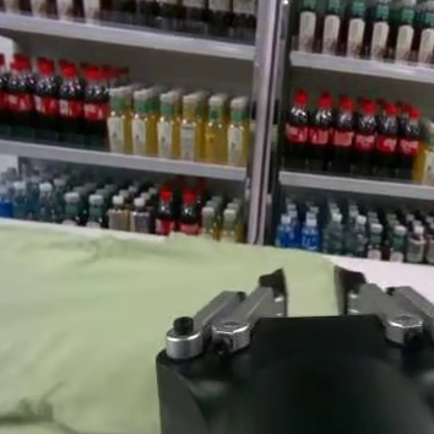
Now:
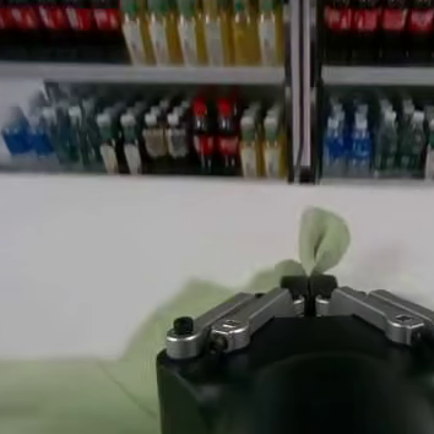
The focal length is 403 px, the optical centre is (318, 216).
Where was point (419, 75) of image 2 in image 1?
[362, 184]
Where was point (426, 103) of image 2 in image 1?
[369, 210]
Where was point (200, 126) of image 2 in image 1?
[164, 210]
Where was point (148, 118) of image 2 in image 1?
[116, 199]
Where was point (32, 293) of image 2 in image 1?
[19, 298]
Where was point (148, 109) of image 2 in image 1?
[117, 192]
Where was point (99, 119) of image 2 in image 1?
[68, 195]
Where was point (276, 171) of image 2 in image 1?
hidden
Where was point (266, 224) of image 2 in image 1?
[213, 270]
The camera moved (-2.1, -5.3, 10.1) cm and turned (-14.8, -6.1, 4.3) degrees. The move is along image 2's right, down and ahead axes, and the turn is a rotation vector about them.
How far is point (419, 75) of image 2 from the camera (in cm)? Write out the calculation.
In image 1: (362, 184)
Lens distortion: small
With the camera's turn undone = (362, 184) rotated by (14.8, 6.1, -4.3) degrees = (403, 68)
Shift in x = 403 - 419 = -16 px
Pixels from centre = 403 - 318 = 85 px
Depth = (focal length * move right - pixels from centre * move ahead) / shift = (403 * (-2.1) - 85 * 10.1) / (-16) = (-846.3 - 858.5) / (-16) = -1704.8 / (-16) = 106.5 cm
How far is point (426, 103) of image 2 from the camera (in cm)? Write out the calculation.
In image 1: (369, 210)
Lens distortion: small
With the camera's turn undone = (369, 210) rotated by (14.8, 6.1, -4.3) degrees = (412, 96)
Shift in x = 412 - 426 = -14 px
Pixels from centre = 412 - 318 = 94 px
Depth = (focal length * move right - pixels from centre * move ahead) / shift = (403 * (-2.1) - 94 * 10.1) / (-14) = (-846.3 - 949.4) / (-14) = -1795.7 / (-14) = 128.3 cm
